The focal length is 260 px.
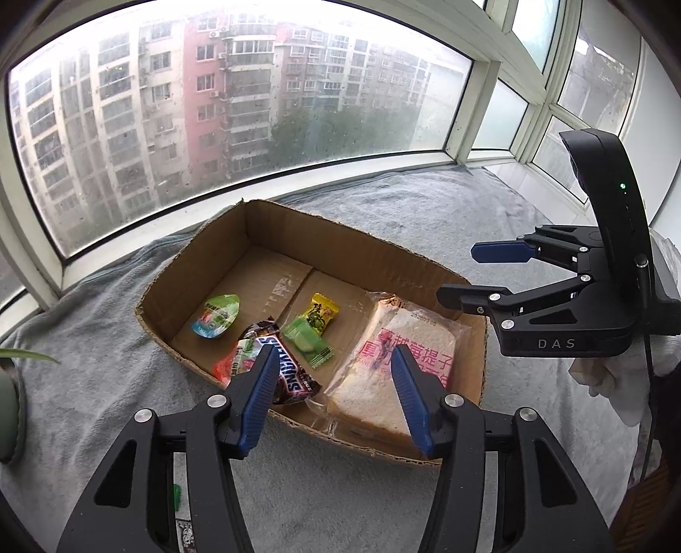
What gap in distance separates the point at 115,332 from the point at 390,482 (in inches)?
11.49

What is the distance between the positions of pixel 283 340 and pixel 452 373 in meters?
0.15

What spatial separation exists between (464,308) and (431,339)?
4.9 centimetres

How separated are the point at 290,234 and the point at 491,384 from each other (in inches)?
10.43

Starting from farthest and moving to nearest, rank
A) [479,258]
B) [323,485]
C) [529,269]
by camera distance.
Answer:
[529,269] → [479,258] → [323,485]

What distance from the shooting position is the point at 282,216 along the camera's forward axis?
0.26m

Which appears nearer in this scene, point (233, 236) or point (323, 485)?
point (323, 485)

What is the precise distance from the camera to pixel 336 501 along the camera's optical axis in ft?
0.47

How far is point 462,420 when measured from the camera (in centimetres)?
6.4

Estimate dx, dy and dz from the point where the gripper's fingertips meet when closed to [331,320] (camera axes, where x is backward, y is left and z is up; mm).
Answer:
(-115, 3, -1)

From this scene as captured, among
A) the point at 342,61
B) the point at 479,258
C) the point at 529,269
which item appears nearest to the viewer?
the point at 479,258

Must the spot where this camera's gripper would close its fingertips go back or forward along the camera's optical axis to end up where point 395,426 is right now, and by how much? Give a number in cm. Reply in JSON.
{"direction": "forward", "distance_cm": 2.3}

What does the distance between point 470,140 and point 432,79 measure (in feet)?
0.72

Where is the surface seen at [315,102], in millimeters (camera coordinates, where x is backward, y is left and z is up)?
(-314, 29, 263)

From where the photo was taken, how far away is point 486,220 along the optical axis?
43.2cm

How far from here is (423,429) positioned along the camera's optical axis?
0.07m

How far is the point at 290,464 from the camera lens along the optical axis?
16.0 centimetres

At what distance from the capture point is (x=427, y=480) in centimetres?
15.9

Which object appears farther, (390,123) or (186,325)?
(390,123)

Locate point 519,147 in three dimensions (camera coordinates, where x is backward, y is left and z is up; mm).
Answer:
(-885, -870, 639)

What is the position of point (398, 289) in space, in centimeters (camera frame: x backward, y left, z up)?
(-26.0, -6.4, -0.7)

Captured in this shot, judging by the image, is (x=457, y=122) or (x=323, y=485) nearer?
(x=323, y=485)

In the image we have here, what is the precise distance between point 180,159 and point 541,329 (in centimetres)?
37.5

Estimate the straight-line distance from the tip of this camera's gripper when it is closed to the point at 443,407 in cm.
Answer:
6.8

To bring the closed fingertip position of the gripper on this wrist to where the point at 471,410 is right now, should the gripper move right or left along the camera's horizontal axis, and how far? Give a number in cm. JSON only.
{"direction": "right", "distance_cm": 4.4}

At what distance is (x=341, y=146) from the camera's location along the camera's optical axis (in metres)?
0.41

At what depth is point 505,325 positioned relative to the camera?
11.1 centimetres
